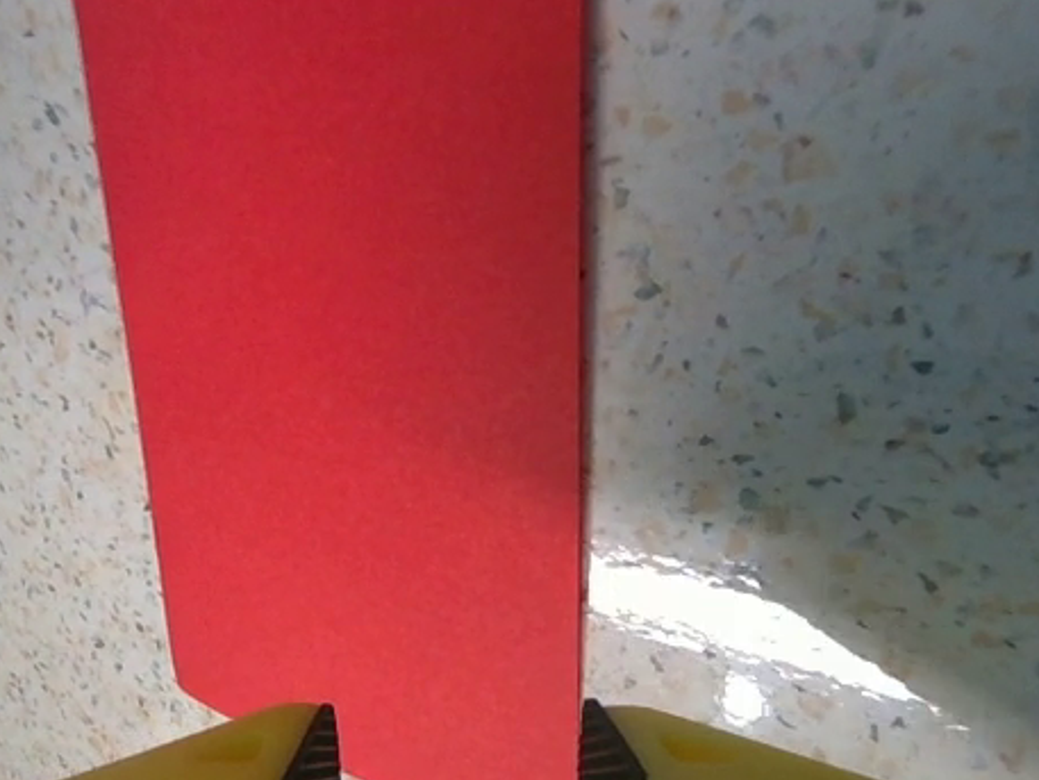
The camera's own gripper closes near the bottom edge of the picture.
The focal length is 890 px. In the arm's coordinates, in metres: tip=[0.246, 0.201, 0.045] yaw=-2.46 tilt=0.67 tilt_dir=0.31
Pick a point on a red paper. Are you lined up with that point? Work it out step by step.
Red paper: at (335, 48)
Going straight down, the gripper lands at: (618, 617)
Offset right in the picture ≈ -0.045 m
Offset up in the picture ≈ 0.078 m
Picture right, in the arm's axes = (cos(yaw), sin(yaw)) = (cos(-2.46), sin(-2.46)) = (-0.777, -0.630)
Picture up, in the arm's axes = (-sin(yaw), cos(yaw)) = (0.630, -0.777)
Move = offset right × picture right + offset up × picture up = -0.045 × (-0.777, -0.630) + 0.078 × (0.630, -0.777) = (0.084, -0.032) m
Goal = tip + move = (0.246, 0.201) + (0.084, -0.032) = (0.330, 0.169) m
Length of the move = √(0.084² + (-0.032)²) = 0.090 m
Lined up (within 0.02 m)? 0.090 ≥ 0.02, so no
